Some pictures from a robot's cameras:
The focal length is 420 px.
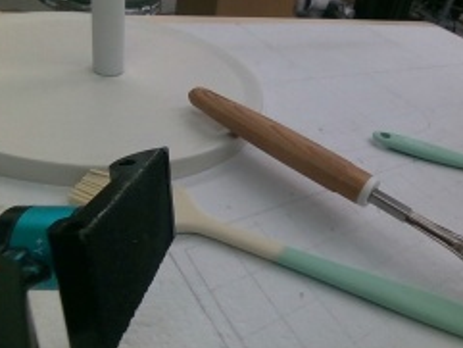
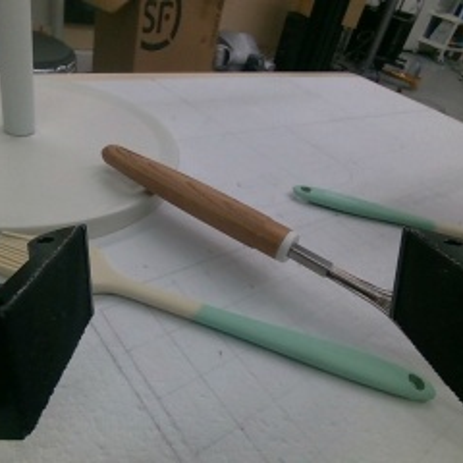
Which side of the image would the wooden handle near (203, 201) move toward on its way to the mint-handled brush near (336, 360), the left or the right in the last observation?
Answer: right
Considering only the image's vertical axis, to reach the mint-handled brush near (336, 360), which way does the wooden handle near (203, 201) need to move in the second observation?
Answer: down
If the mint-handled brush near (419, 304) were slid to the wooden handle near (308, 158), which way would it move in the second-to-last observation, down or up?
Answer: up
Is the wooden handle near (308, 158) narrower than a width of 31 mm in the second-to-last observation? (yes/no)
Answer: yes
